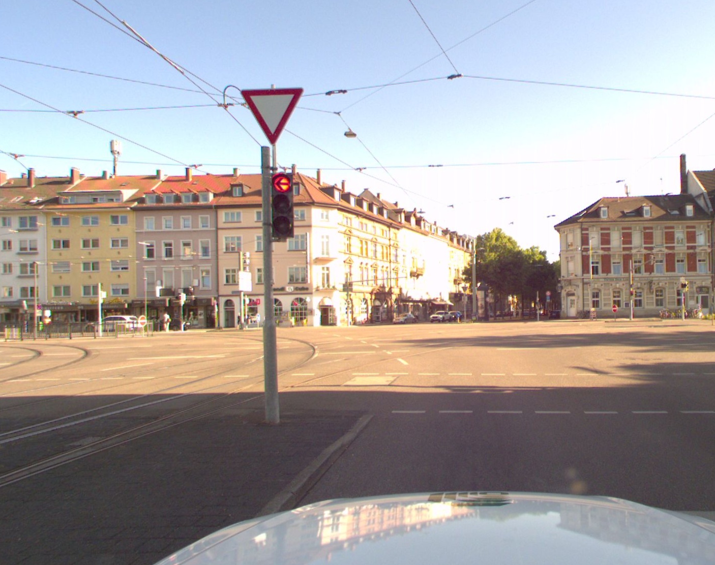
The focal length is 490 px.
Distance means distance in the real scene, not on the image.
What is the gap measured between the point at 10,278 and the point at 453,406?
74.2m

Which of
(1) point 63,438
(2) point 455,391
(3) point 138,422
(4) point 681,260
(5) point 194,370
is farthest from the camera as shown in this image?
(4) point 681,260

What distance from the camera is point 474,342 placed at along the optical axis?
18.9 meters

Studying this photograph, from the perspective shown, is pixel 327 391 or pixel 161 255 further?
pixel 161 255

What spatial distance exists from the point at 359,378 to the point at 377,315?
2392 inches

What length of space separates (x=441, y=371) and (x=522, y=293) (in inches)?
2698

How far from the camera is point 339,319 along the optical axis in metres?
61.2

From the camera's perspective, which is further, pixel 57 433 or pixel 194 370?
pixel 194 370

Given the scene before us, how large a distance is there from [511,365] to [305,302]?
5518 cm

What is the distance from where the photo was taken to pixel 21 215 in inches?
2710

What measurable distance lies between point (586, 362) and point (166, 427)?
31.5ft

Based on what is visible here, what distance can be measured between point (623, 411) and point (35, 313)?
69.9 metres

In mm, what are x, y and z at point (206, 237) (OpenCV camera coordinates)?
(-16969, -5074, 63850)

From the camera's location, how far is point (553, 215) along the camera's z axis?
21310mm

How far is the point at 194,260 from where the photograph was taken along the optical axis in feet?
210

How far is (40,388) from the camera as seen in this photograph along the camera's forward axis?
11.3 metres

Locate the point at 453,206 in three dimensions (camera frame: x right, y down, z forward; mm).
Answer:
(3945, -2997, 19515)

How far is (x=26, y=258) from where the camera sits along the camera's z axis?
68480mm

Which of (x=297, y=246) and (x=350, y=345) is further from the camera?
(x=297, y=246)

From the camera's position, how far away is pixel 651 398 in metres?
7.03

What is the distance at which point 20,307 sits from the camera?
66.9 meters

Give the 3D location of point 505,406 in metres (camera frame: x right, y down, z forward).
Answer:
(2.25, 1.84, 7.06)

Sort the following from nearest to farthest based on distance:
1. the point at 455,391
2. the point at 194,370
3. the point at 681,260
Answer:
the point at 455,391
the point at 194,370
the point at 681,260
